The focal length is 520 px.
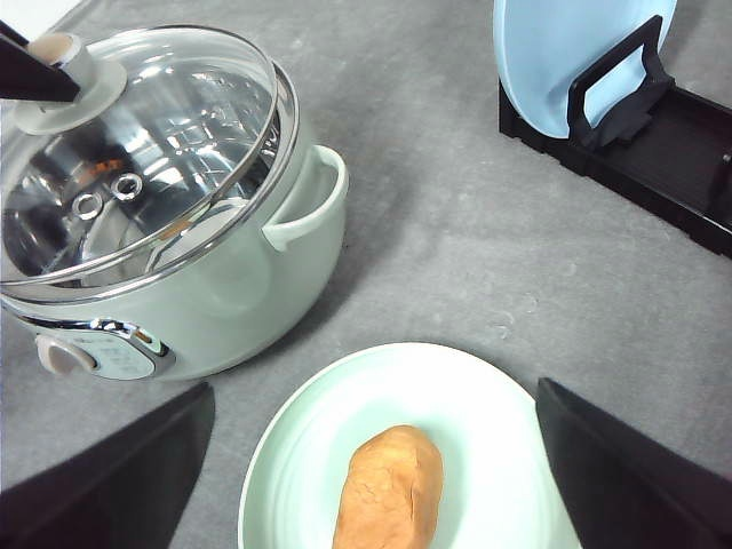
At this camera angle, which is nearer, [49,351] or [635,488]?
[635,488]

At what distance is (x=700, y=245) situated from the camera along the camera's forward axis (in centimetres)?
38.1

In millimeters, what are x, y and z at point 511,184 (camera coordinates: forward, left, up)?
(448, -117, 76)

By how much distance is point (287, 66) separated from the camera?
60.7 centimetres

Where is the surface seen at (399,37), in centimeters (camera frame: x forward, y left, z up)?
(59.5, -2.7, 27.0)

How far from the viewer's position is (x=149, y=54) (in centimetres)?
40.2

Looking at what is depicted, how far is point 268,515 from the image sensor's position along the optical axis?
330 mm

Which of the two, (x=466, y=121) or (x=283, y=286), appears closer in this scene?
(x=283, y=286)

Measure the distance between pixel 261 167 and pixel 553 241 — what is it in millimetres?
231

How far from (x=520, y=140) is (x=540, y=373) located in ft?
0.73

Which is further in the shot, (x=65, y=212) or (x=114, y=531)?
(x=65, y=212)

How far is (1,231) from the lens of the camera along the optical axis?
1.172ft

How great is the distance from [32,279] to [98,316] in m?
0.06

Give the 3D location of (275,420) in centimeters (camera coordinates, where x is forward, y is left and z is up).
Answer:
(34.3, 6.7, -9.8)

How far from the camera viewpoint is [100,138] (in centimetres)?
42.6

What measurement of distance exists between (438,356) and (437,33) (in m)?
0.40

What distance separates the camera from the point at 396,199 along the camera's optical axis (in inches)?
18.28

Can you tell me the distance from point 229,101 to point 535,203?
0.26 meters

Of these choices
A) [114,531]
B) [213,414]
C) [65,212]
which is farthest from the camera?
[65,212]

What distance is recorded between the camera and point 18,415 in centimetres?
41.8

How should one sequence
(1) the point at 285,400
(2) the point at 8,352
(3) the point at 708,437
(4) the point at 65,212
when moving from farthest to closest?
1. (2) the point at 8,352
2. (4) the point at 65,212
3. (1) the point at 285,400
4. (3) the point at 708,437

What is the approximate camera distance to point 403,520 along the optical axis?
271 mm

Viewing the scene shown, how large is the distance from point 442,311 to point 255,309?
0.459 ft
